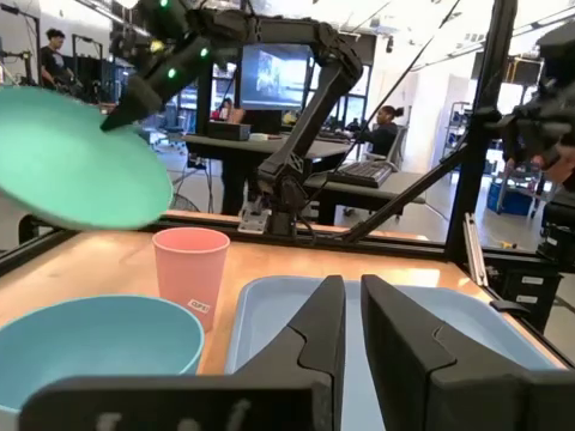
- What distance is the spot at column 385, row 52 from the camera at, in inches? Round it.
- I'd say 203 inches.
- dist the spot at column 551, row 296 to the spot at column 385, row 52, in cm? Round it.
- Close to 501 centimeters.
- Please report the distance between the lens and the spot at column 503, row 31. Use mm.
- The depth is 672 millimeters.
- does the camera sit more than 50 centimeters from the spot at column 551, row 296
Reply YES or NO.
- YES
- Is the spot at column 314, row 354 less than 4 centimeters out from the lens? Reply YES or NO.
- NO
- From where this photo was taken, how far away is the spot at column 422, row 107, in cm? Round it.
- Looks like 508 centimeters.
